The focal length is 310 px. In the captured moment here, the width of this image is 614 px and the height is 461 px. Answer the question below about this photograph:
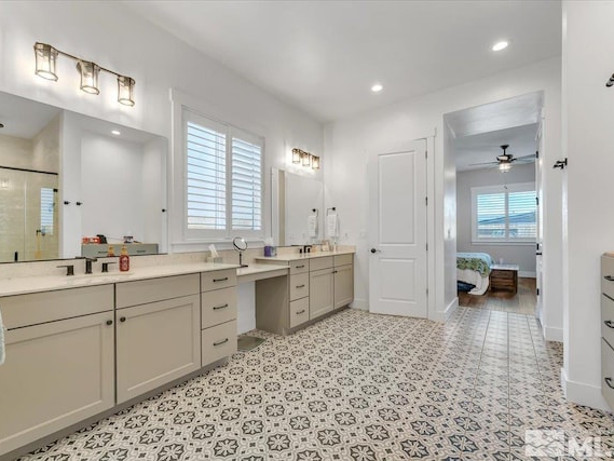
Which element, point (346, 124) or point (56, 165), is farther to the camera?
point (346, 124)

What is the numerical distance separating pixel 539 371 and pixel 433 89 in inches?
131

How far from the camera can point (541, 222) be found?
12.9ft

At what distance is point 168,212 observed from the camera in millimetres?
2792

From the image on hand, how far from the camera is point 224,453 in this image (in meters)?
1.61

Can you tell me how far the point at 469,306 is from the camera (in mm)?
5044

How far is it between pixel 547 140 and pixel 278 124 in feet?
10.3

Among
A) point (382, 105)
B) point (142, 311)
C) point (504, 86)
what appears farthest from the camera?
point (382, 105)

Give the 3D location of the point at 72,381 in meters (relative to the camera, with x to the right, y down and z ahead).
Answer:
(-1.30, 0.84, 1.68)

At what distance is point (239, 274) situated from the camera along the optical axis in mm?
2891

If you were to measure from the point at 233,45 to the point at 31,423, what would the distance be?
3.26 meters

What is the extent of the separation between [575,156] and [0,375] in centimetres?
355

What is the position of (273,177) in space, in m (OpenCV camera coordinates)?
(-0.44, -0.69, 4.08)

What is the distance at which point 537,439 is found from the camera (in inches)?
70.6

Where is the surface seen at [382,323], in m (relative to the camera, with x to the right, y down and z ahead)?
(0.94, 1.17, 4.01)

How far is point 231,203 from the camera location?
11.4ft

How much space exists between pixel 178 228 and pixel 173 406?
4.87 feet

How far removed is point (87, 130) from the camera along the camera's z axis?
2.28 meters

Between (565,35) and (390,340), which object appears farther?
(390,340)

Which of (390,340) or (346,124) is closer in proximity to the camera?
(390,340)

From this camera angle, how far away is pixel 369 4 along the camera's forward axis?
259 centimetres

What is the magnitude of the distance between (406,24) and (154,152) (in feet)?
8.25

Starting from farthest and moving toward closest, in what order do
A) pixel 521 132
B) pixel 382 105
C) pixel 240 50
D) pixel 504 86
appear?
pixel 521 132 > pixel 382 105 > pixel 504 86 > pixel 240 50
